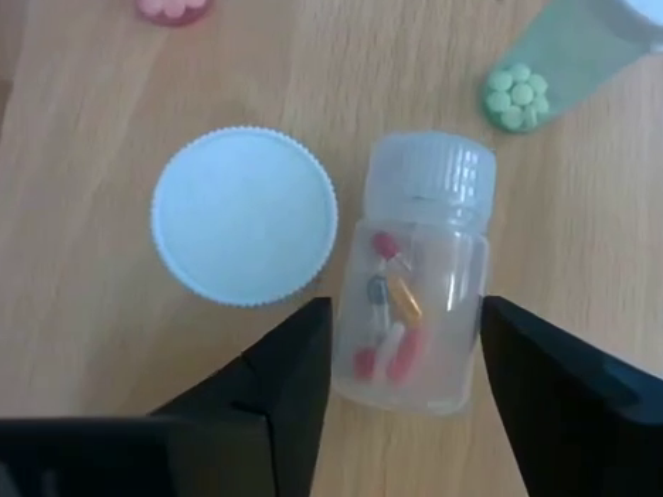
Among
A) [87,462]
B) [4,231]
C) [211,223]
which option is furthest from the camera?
[4,231]

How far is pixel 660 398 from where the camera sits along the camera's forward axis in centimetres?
5.7

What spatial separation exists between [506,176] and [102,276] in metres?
0.113

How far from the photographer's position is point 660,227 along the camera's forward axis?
133 millimetres

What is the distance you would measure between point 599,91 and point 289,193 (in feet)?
0.406

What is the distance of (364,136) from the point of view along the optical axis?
0.129 m

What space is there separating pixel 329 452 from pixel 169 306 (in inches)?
2.20

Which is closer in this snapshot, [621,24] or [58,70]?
[621,24]

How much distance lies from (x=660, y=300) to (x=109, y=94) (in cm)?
16.9

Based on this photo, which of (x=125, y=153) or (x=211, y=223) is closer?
(x=211, y=223)

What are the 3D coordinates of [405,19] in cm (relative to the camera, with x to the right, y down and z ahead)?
(2.2, -6.8, 13.4)

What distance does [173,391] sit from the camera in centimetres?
11.9

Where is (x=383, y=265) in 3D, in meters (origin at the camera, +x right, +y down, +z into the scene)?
(0.011, 0.004, 0.100)

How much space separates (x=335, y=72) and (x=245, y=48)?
0.083 ft

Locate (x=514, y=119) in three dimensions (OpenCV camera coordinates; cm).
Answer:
(5.3, -3.7, 12.8)

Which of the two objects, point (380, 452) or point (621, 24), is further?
point (380, 452)

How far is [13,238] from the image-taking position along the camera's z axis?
4.72 inches

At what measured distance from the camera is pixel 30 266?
12.0 centimetres

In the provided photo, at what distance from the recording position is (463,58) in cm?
13.4

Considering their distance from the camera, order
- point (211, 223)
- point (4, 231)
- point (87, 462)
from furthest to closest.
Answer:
point (4, 231)
point (211, 223)
point (87, 462)

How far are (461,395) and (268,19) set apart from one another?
4.42 inches

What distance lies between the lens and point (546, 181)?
13.2 cm

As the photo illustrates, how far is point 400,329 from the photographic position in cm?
9.7
